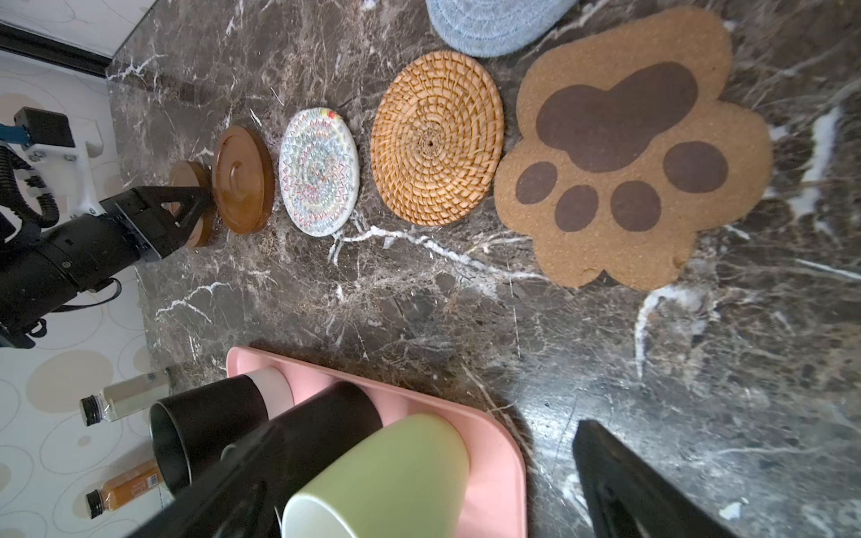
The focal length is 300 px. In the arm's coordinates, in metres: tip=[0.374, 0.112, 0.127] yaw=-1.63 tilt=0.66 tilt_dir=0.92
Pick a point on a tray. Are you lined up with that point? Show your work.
Tray: at (494, 503)
Going straight down, the gripper lands at: (526, 332)
Offset right in the picture ≈ -0.018 m
Offset up in the picture ≈ -0.119 m
Picture right, in the arm's axes = (cos(yaw), sin(yaw)) = (cos(-1.63), sin(-1.63)) = (-0.059, -0.998)
Picture up, in the arm's axes = (-sin(yaw), cos(yaw)) = (0.998, -0.059)
Move = offset right × picture right + offset up × picture up = -0.018 × (-0.059, -0.998) + (-0.119) × (0.998, -0.059) = (-0.118, 0.025) m
Goal = tip + move = (0.374, 0.112) + (-0.118, 0.025) = (0.256, 0.137) m
Distance to move = √((-0.118)² + 0.025²) = 0.121 m
Lined up (within 0.02 m)? 0.121 ≥ 0.02, so no
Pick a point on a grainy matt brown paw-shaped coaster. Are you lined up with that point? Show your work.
Grainy matt brown paw-shaped coaster: at (638, 163)
Going straight down, the gripper lands at: (526, 332)
Offset right in the picture ≈ 0.053 m
Offset up in the picture ≈ 0.091 m
Picture right, in the arm's axes = (cos(yaw), sin(yaw)) = (cos(-1.63), sin(-1.63)) = (-0.059, -0.998)
Picture up, in the arm's axes = (-sin(yaw), cos(yaw)) = (0.998, -0.059)
Move = offset right × picture right + offset up × picture up = 0.053 × (-0.059, -0.998) + 0.091 × (0.998, -0.059) = (0.088, -0.058) m
Goal = tip + move = (0.374, 0.112) + (0.088, -0.058) = (0.462, 0.054) m
Distance to move = √(0.088² + (-0.058)²) = 0.105 m
Lined up (within 0.02 m)? 0.105 ≥ 0.02, so no
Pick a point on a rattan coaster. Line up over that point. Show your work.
Rattan coaster: at (437, 133)
Going straight down, the gripper lands at: (526, 332)
Offset right in the picture ≈ -0.061 m
Offset up in the picture ≈ 0.122 m
Picture right, in the arm's axes = (cos(yaw), sin(yaw)) = (cos(-1.63), sin(-1.63)) = (-0.059, -0.998)
Picture up, in the arm's axes = (-sin(yaw), cos(yaw)) = (0.998, -0.059)
Move = offset right × picture right + offset up × picture up = -0.061 × (-0.059, -0.998) + 0.122 × (0.998, -0.059) = (0.125, 0.054) m
Goal = tip + move = (0.374, 0.112) + (0.125, 0.054) = (0.499, 0.166) m
Distance to move = √(0.125² + 0.054²) = 0.136 m
Lined up already (within 0.02 m)? 0.136 ≥ 0.02, so no
